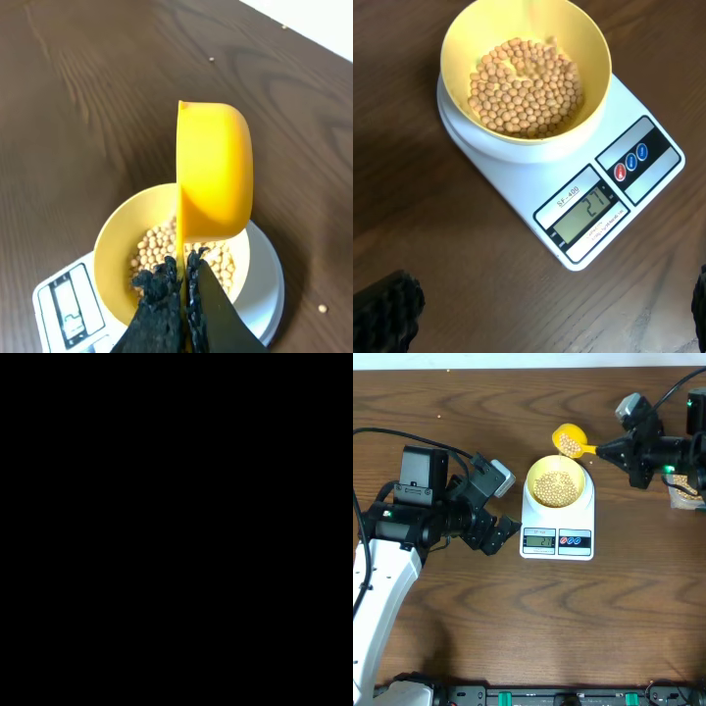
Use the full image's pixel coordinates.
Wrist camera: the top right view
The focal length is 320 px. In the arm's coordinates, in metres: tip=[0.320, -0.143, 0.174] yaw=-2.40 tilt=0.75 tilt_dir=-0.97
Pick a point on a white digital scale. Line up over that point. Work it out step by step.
White digital scale: at (513, 177)
Going straight down, the gripper lands at: (529, 276)
Offset right in the picture ≈ -0.017 m
Offset up in the picture ≈ 0.078 m
Picture right, in the arm's axes = (cos(yaw), sin(yaw)) = (cos(-2.40), sin(-2.40)) = (-0.737, -0.675)
Picture up, in the arm's axes = (-sin(yaw), cos(yaw)) = (0.675, -0.737)
Move = offset right * picture right + offset up * picture up = -0.017 * (-0.737, -0.675) + 0.078 * (0.675, -0.737) = (0.065, -0.046) m
Target = tip + move = (0.320, -0.143) + (0.065, -0.046) = (0.385, -0.189) m
Distance to move = sqrt(0.065^2 + (-0.046)^2) = 0.080 m
Lined up to begin with (within 0.02 m)? 0.080 >= 0.02, so no
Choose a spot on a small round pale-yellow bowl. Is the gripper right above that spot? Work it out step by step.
Small round pale-yellow bowl: at (582, 44)
Going straight down, the gripper lands at: (529, 276)
Offset right in the picture ≈ 0.032 m
Offset up in the picture ≈ 0.177 m
Picture right, in the arm's axes = (cos(yaw), sin(yaw)) = (cos(-2.40), sin(-2.40)) = (-0.737, -0.675)
Picture up, in the arm's axes = (-sin(yaw), cos(yaw)) = (0.675, -0.737)
Move = offset right * picture right + offset up * picture up = 0.032 * (-0.737, -0.675) + 0.177 * (0.675, -0.737) = (0.096, -0.152) m
Target = tip + move = (0.320, -0.143) + (0.096, -0.152) = (0.416, -0.295) m
Distance to move = sqrt(0.096^2 + (-0.152)^2) = 0.180 m
Lined up (within 0.02 m)? 0.180 >= 0.02, so no
